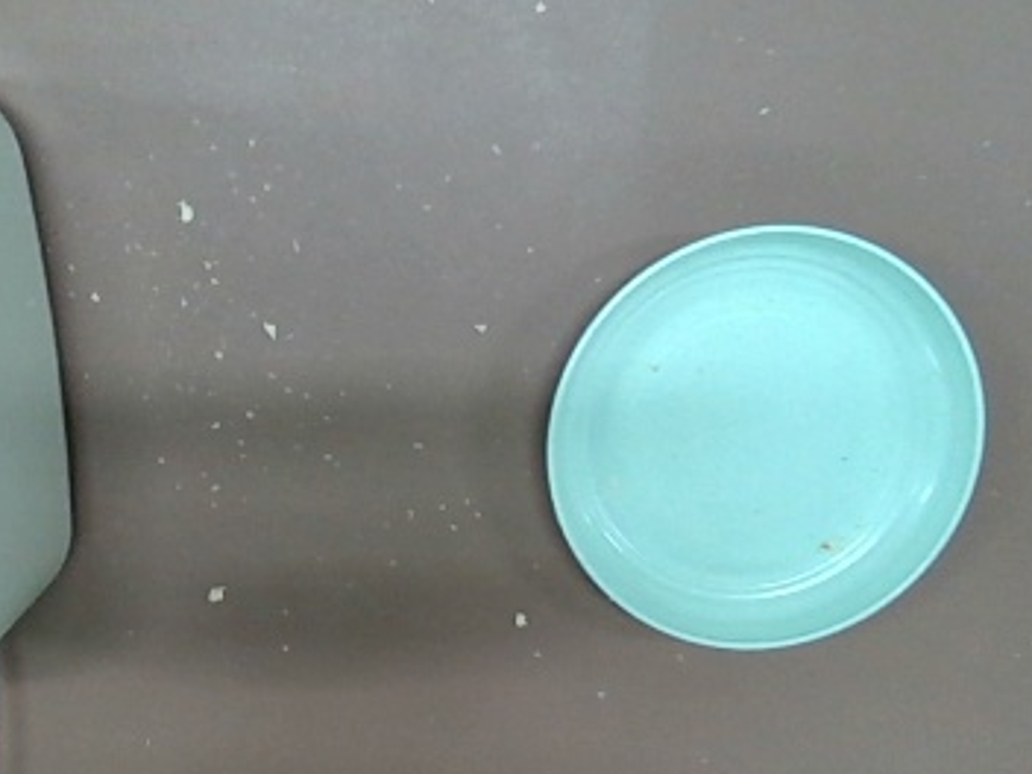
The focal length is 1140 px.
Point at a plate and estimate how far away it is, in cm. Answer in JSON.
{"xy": [763, 435], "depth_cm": 53.7}
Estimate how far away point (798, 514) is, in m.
0.55
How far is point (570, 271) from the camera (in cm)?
52.5
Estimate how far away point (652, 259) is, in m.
0.52
